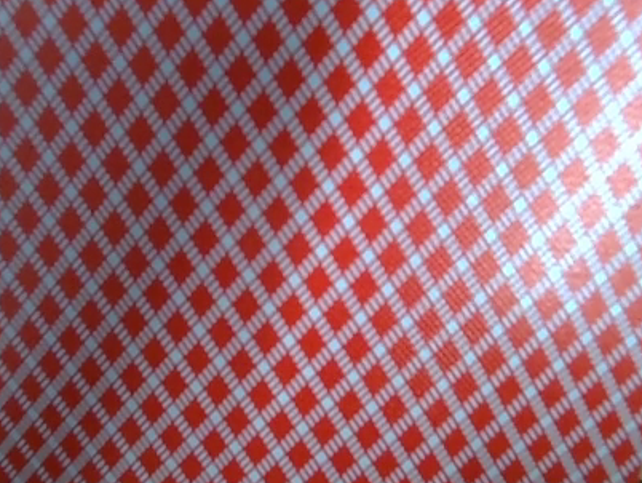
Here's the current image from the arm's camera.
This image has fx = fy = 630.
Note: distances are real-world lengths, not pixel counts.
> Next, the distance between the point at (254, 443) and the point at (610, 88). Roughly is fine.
Around 45 millimetres.
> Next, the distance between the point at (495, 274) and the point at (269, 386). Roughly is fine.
Around 23 millimetres.
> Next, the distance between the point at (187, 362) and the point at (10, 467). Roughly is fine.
Around 23 millimetres.
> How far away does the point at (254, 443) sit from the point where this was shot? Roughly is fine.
Around 62 millimetres.
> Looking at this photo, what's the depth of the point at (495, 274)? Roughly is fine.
Around 56 millimetres.
